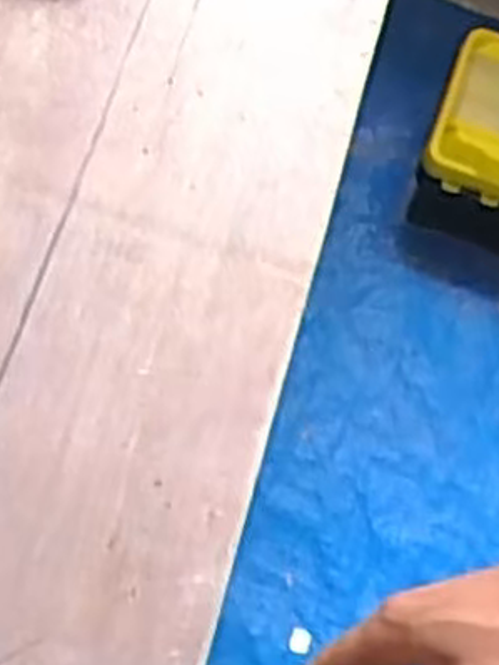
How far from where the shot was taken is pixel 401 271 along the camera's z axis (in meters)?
1.462

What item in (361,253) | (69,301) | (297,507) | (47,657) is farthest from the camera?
(361,253)

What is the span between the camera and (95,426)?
1.912ft

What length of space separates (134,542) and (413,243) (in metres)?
0.980

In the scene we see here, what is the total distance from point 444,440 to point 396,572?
0.543 feet

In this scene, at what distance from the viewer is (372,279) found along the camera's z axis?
4.765 feet

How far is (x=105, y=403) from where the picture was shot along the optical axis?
58.8cm

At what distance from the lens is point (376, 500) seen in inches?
52.69

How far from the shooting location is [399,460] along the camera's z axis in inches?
53.67

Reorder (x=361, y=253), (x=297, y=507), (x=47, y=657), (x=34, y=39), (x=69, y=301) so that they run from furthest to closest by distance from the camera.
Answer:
(x=361, y=253) → (x=297, y=507) → (x=34, y=39) → (x=69, y=301) → (x=47, y=657)

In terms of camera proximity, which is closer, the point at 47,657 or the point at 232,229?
the point at 47,657

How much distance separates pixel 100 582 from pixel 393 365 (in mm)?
882

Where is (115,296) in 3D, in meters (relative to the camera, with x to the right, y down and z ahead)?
(-0.070, -0.019, 0.608)

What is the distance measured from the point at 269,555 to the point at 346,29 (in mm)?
739

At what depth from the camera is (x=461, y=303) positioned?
4.742ft

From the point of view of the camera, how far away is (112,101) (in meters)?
0.654

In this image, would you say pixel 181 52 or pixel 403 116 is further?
pixel 403 116

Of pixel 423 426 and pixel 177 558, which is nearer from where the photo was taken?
pixel 177 558

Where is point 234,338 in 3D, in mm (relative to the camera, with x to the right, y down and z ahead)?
(-8, 3, 607)

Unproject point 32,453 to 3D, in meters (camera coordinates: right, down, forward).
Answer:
(-0.106, 0.058, 0.574)

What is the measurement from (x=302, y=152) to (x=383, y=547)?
74.8cm

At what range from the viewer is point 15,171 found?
62.9 centimetres

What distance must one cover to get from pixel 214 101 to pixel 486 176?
721 millimetres
